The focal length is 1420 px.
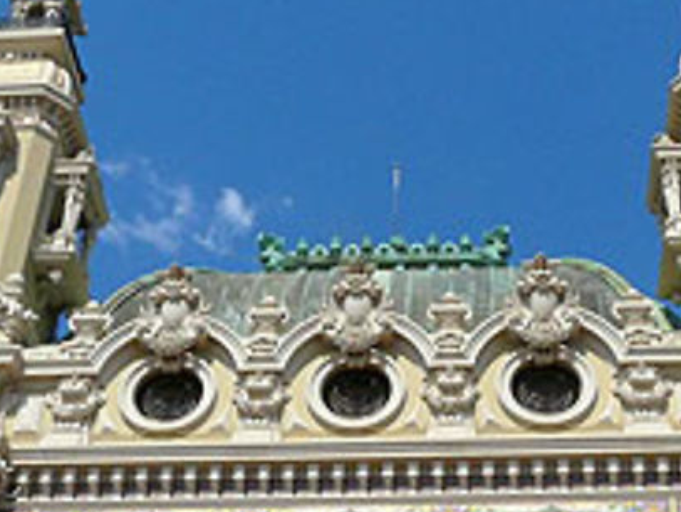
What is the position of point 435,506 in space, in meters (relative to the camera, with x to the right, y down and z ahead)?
(2.15, 5.66, 31.78)

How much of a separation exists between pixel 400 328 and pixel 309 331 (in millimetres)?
2253

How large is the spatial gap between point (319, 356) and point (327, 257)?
7646mm

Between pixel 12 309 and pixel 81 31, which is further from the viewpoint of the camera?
pixel 81 31

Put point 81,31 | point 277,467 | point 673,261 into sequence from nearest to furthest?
point 277,467 < point 673,261 < point 81,31

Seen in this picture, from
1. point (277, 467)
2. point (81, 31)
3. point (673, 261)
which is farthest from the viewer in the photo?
point (81, 31)

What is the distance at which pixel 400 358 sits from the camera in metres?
34.9

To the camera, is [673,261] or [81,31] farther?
[81,31]

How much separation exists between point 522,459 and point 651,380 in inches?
155

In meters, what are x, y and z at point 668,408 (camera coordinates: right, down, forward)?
(7.74, 3.58, 32.96)

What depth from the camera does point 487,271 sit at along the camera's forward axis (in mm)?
40642

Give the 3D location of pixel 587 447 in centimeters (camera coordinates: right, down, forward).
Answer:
(560, 431, 3165)

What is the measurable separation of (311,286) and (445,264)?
165 inches

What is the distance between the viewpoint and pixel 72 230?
41.1 metres

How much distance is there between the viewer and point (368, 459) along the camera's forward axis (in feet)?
105

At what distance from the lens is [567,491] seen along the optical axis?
104 ft

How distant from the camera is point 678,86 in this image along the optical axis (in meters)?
41.4

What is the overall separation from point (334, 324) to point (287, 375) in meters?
1.78

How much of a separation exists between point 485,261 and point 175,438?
12.1 m

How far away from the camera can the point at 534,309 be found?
35.0 metres

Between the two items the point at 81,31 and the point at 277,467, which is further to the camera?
the point at 81,31

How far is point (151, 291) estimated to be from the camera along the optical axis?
37.7 m

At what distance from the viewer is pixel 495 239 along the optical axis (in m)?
42.5
